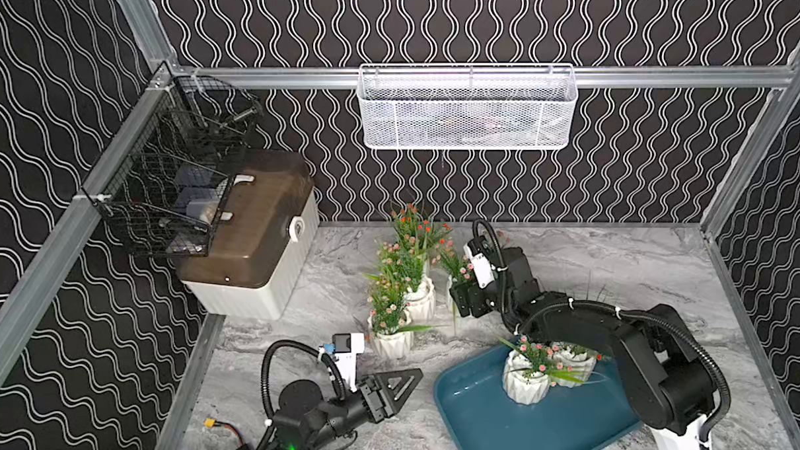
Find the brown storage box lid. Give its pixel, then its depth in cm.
(275, 185), 101.1 cm
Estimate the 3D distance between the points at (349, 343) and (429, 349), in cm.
27.3
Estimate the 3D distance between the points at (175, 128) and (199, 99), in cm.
7.8
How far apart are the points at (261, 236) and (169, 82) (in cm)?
32.3
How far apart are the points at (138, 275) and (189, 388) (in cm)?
26.1
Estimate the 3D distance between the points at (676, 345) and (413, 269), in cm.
53.8
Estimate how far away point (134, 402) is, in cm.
86.3
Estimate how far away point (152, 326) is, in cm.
91.5
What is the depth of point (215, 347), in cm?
101.7
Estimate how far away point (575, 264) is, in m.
1.166
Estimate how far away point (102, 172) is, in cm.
75.1
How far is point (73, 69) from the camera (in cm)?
71.6
